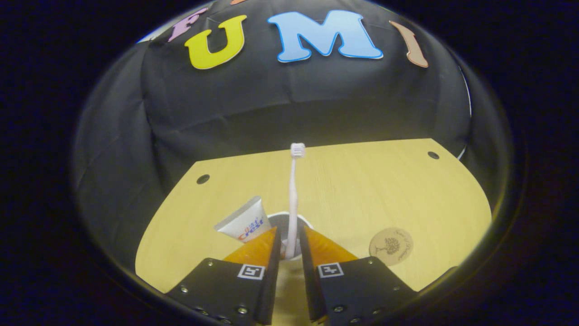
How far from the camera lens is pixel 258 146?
57.6 centimetres

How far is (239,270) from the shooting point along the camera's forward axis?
2.61 inches

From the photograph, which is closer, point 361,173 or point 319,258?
point 319,258

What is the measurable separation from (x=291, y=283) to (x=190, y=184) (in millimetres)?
479

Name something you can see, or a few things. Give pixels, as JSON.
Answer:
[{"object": "toothbrush", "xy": [293, 194]}, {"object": "toothpaste", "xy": [244, 223]}, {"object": "cup", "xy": [284, 220]}]

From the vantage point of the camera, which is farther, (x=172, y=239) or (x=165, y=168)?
(x=165, y=168)

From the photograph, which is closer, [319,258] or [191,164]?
[319,258]

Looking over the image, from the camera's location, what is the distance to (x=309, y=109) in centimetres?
44.8

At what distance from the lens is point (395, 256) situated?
160 millimetres

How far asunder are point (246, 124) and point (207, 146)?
243 mm

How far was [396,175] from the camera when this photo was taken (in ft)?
1.037

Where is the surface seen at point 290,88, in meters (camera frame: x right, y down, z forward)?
(0.012, -0.326, 0.408)

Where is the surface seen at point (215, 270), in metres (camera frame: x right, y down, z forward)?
(-0.041, 0.062, 0.062)

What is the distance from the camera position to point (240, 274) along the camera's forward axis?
0.063 meters

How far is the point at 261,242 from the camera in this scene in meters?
0.114

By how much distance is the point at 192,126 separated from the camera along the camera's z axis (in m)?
0.552

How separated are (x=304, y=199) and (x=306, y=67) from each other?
44.9 centimetres

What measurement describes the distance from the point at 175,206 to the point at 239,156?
0.322 meters
